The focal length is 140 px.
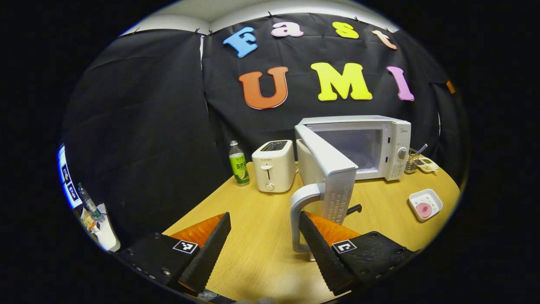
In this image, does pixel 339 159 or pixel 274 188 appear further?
pixel 274 188

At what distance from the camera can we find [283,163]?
1.386ft

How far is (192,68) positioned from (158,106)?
377mm

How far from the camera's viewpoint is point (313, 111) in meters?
0.72

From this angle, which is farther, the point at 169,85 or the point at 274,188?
the point at 169,85

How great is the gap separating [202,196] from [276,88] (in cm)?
88.8

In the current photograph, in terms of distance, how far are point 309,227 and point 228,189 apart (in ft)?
1.51

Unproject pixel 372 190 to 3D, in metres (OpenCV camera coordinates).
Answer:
(0.350, 0.146, 0.355)

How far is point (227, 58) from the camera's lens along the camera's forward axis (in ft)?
2.32

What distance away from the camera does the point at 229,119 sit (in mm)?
803

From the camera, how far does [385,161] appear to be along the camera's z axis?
0.36 meters

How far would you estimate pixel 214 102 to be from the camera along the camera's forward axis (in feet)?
2.58

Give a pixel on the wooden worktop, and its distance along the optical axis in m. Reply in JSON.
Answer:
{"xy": [252, 256], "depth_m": 0.211}

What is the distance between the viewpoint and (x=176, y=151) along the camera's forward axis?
0.64 meters

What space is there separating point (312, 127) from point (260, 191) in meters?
0.31

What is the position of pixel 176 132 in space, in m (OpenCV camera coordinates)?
(-0.525, -0.128, 0.637)

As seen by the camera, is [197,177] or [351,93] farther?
[197,177]

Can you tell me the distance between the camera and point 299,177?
54.2cm
